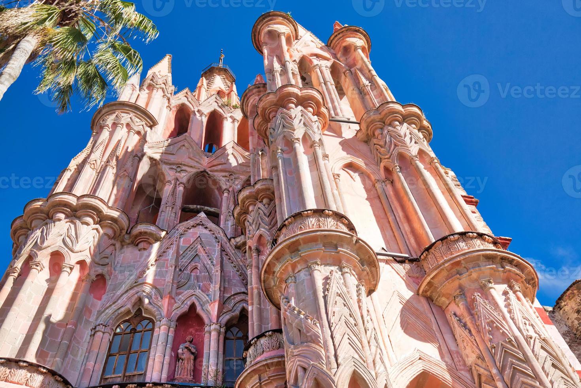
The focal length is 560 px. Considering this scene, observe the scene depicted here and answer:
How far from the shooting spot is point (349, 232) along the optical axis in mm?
11531

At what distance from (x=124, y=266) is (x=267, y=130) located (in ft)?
20.4

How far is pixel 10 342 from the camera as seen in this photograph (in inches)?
521

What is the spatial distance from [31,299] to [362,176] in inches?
381

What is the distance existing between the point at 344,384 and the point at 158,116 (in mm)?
22025

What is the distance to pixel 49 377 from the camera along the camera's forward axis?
12523 millimetres

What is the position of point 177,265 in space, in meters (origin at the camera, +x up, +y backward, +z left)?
(-2.22, -17.53, 3.52)

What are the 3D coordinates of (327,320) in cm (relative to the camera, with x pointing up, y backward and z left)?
(-217, -970, -63)

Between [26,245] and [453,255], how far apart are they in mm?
11637

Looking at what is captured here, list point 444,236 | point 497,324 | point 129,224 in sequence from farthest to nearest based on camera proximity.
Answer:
point 129,224, point 444,236, point 497,324

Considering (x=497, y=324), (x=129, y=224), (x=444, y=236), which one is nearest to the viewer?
(x=497, y=324)

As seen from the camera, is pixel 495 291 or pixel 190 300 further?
pixel 190 300

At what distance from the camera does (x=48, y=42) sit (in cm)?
1462

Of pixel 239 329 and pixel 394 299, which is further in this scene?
pixel 239 329

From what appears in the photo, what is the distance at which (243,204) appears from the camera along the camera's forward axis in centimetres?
1764

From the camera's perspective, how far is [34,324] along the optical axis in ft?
45.6

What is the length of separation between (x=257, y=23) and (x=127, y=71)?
33.2ft

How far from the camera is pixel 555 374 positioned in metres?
9.50

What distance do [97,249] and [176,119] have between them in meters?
15.2

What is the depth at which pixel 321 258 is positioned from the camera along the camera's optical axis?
11125 millimetres

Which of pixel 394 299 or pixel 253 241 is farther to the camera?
pixel 253 241

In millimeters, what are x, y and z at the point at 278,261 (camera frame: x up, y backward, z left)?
(-1362, -11438, 245)

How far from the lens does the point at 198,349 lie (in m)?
14.9
